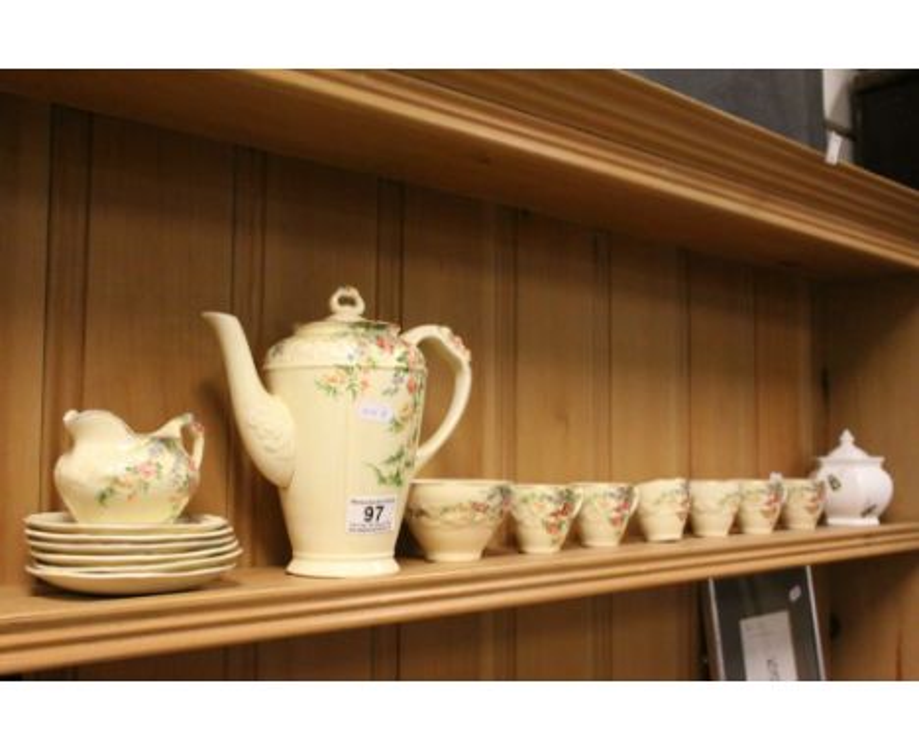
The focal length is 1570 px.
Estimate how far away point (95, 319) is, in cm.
119.8
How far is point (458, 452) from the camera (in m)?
1.440
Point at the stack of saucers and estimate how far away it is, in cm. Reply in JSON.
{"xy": [130, 554], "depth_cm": 105.3}
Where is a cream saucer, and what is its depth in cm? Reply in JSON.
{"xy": [144, 566], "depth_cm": 105.6}
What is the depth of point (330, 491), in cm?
119.4
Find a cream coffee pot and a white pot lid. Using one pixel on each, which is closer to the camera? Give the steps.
Cream coffee pot: at (340, 428), depth ≈ 118.7 cm
White pot lid: at (849, 452), depth ≈ 175.7 cm
Compare the depths: 118.7 < 175.7
Closer: cream coffee pot
